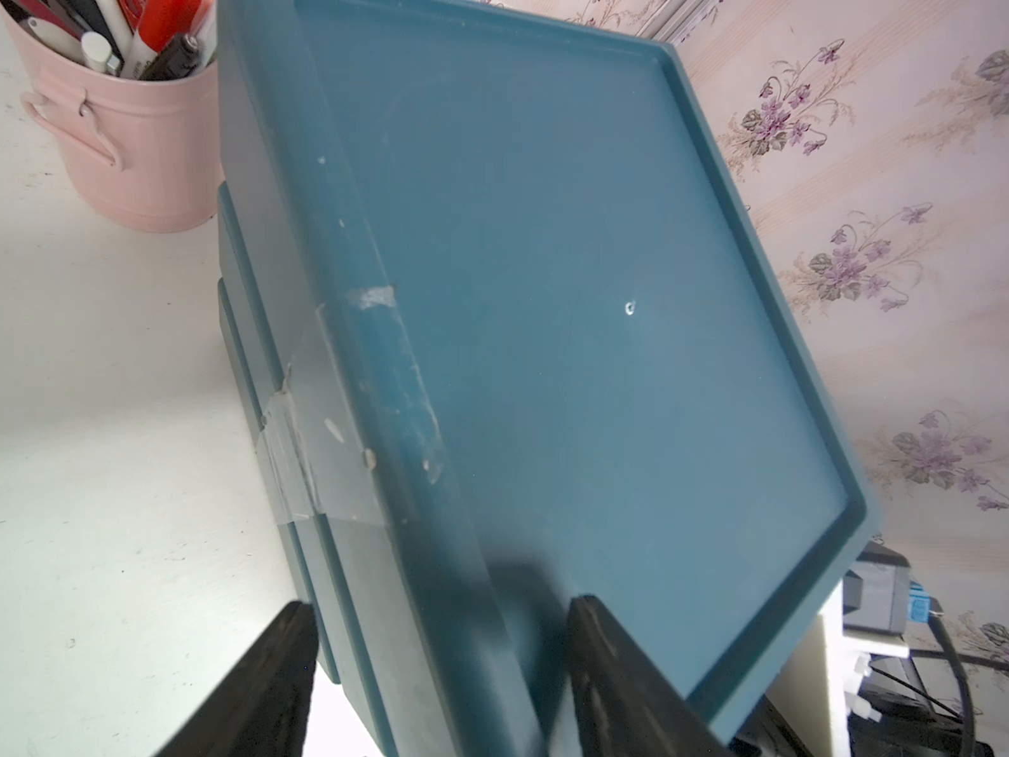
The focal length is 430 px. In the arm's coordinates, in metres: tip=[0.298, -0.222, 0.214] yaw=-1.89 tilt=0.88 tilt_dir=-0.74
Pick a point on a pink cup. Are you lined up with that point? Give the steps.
Pink cup: at (135, 133)
Where the gripper would land if lowered straight down: (444, 618)
Error right in the picture ≈ -0.110 m
Error up in the picture ≈ 0.191 m
Picture right, in the arm's axes = (cos(yaw), sin(yaw)) = (cos(-1.89), sin(-1.89)) = (-0.314, -0.949)
Picture up, in the arm's axes = (-sin(yaw), cos(yaw)) = (0.949, -0.314)
Move = error right * picture right + error up * picture up = -0.110 * (-0.314, -0.949) + 0.191 * (0.949, -0.314) = (0.216, 0.044) m
Goal = tip + move = (0.298, -0.222) + (0.216, 0.044) = (0.514, -0.178) m
Distance to move = sqrt(0.216^2 + 0.044^2) = 0.220 m
Lined up (within 0.02 m)? 0.220 >= 0.02, so no
